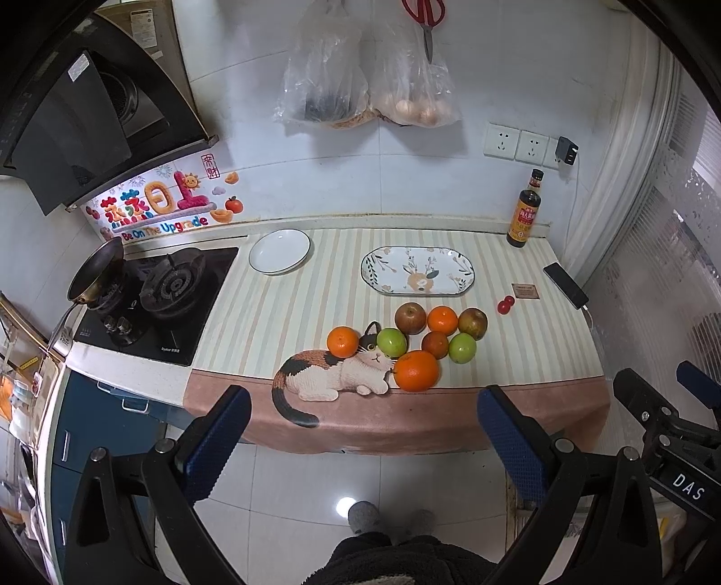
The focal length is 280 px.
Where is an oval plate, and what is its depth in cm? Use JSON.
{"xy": [417, 258], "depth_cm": 70.0}
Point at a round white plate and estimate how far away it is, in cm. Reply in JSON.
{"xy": [280, 251], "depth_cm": 75.4}
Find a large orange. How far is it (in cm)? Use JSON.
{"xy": [416, 370], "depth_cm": 46.6}
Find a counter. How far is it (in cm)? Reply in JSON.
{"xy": [280, 324], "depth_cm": 61.3}
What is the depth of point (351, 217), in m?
0.772
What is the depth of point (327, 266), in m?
0.715
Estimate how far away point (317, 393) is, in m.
0.513
